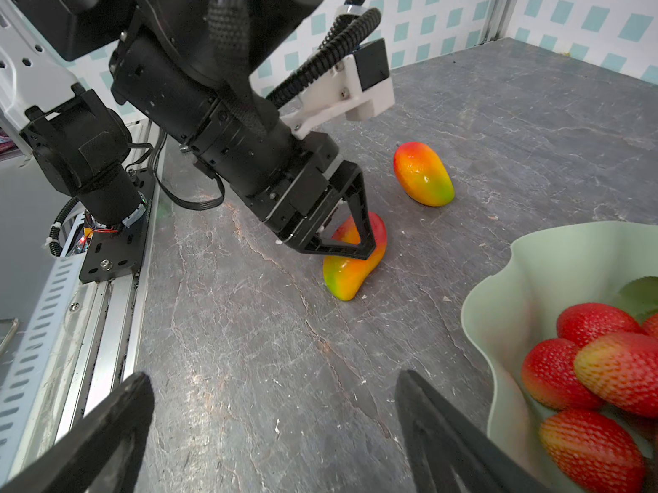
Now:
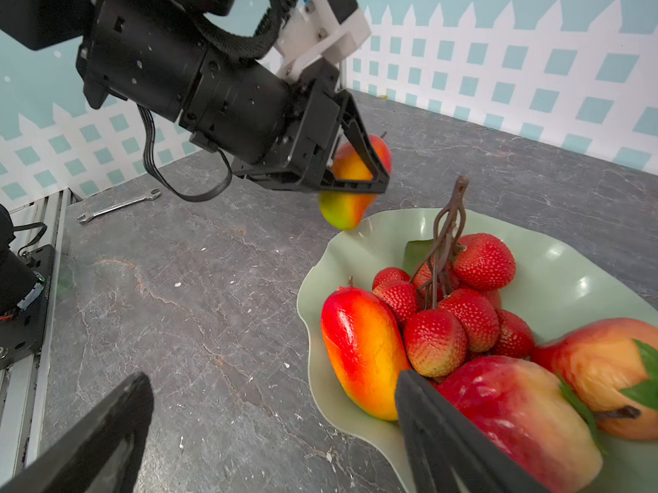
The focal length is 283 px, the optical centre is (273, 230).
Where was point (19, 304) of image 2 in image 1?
[124, 221]
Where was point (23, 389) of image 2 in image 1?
[123, 306]
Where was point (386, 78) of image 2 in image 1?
[579, 28]
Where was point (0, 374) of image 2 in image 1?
[104, 285]
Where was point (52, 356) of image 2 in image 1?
[149, 282]
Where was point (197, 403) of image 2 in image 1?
[296, 386]
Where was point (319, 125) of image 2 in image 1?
moved
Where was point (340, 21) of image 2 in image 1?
moved
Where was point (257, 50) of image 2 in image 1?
moved
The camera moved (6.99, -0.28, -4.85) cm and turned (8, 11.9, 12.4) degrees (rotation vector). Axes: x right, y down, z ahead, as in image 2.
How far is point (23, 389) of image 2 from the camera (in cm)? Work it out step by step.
Same point in image 1: (123, 306)
Lens distortion: small, but non-square pixels can throw off triangulation
Depth ≈ 29.6 cm
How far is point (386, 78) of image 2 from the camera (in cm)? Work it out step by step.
Same point in image 1: (579, 28)
Lens distortion: small, but non-square pixels can throw off triangulation
Depth ≈ 67.4 cm
